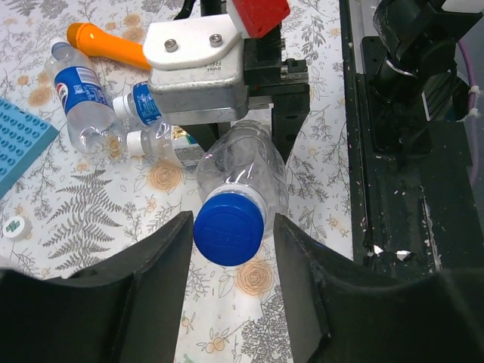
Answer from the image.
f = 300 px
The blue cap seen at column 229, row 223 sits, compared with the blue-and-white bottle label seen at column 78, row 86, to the right in the photo.
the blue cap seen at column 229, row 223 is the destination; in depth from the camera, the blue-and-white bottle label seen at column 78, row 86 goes closer
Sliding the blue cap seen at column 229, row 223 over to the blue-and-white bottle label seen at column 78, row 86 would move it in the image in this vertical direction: up.
